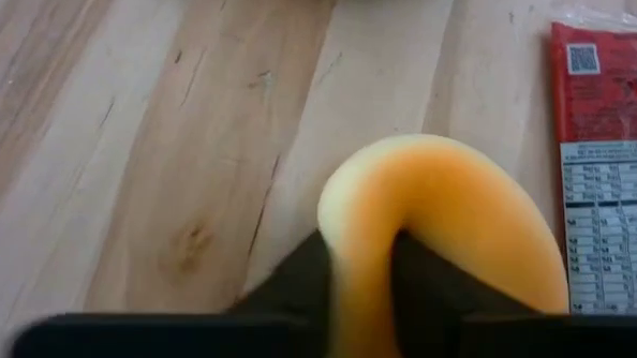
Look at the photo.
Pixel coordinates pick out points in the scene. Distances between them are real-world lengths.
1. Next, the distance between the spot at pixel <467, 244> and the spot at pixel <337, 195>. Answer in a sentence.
A string stretched from the spot at pixel <467, 244> to the spot at pixel <337, 195> would measure 4.0 cm.
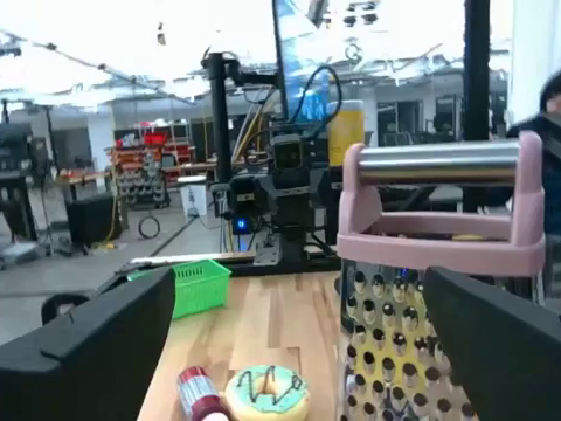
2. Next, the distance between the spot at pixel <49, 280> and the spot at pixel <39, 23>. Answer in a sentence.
A string stretched from the spot at pixel <49, 280> to the spot at pixel <39, 23> would measure 262.2 cm.
